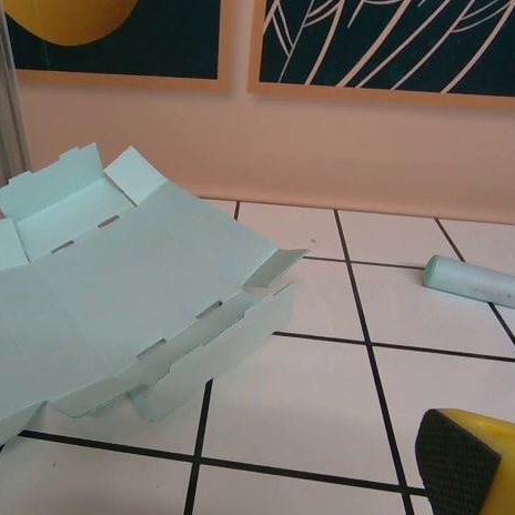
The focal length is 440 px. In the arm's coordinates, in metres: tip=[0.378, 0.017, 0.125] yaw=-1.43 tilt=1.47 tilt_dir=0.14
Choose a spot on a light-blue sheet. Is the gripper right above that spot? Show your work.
Light-blue sheet: at (135, 268)
Going straight down, the gripper lands: below the picture
Error right in the picture ≈ -0.046 m
Error up in the picture ≈ 0.216 m
Picture right, in the arm's axes = (cos(yaw), sin(yaw)) = (cos(-1.43), sin(-1.43)) = (0.140, -0.990)
Picture up, in the arm's axes = (-sin(yaw), cos(yaw)) = (0.990, 0.140)
Move = error right × picture right + error up × picture up = -0.046 × (0.140, -0.990) + 0.216 × (0.990, 0.140) = (0.207, 0.076) m
New position = tip + move = (0.378, 0.017) + (0.207, 0.076) = (0.585, 0.093) m
Length of the move = √(0.207² + 0.076²) = 0.221 m
Lined up (within 0.02 m)? 0.221 ≥ 0.02, so no
